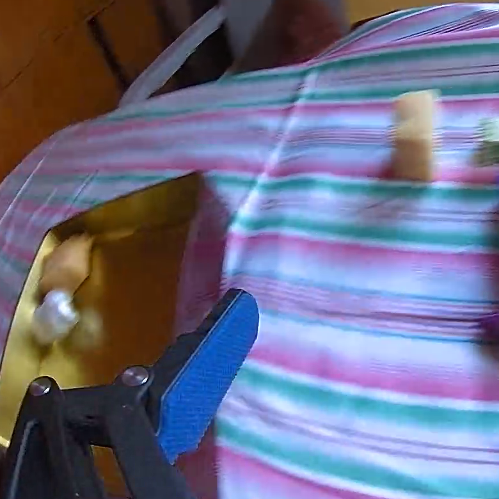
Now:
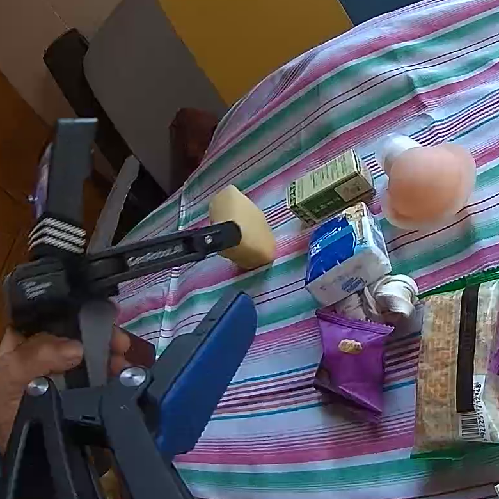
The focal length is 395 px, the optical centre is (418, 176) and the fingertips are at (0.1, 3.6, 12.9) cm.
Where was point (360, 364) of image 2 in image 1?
out of view
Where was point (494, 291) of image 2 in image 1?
out of view
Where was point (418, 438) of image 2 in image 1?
out of view
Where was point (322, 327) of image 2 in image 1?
out of view
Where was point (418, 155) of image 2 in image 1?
out of view
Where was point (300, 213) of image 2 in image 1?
[482, 150]
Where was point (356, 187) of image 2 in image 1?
out of view
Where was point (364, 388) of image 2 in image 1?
out of view
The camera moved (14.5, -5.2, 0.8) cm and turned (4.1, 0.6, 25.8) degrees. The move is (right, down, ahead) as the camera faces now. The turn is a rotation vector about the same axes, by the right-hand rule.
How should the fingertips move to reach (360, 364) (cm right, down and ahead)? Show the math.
Match in image 1: out of view, so can't triangulate
Depth ≈ 20.4 cm
Right of the camera ≈ -3.3 cm
Down from the camera ≈ 10.6 cm
Offset = (right, down, depth) − fingertips = (-3.3, 10.6, 20.4) − (0.1, 3.6, 12.9) = (-3.4, 7.0, 7.5) cm
Between the fingers? no
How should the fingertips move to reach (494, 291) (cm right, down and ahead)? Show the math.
Match in image 1: out of view, so can't triangulate
Depth ≈ 20.6 cm
Right of the camera ≈ 4.1 cm
Down from the camera ≈ 6.2 cm
Offset = (right, down, depth) − fingertips = (4.1, 6.2, 20.6) − (0.1, 3.6, 12.9) = (4.0, 2.6, 7.7) cm
Between the fingers? no
